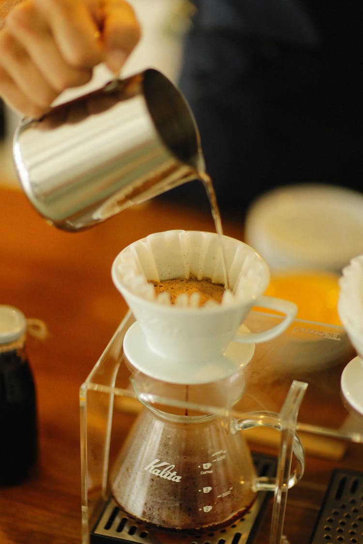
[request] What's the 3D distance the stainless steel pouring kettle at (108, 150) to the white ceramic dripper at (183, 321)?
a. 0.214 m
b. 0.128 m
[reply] b. 0.128 m
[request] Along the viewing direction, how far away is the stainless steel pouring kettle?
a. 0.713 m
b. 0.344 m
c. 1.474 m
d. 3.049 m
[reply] a. 0.713 m
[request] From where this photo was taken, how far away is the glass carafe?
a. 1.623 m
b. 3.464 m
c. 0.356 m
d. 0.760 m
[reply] d. 0.760 m
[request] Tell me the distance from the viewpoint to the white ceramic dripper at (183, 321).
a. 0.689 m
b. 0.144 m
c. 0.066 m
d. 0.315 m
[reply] a. 0.689 m
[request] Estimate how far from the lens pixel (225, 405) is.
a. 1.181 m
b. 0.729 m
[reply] b. 0.729 m
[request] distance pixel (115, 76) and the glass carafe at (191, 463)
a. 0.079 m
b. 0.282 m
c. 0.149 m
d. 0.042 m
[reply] b. 0.282 m
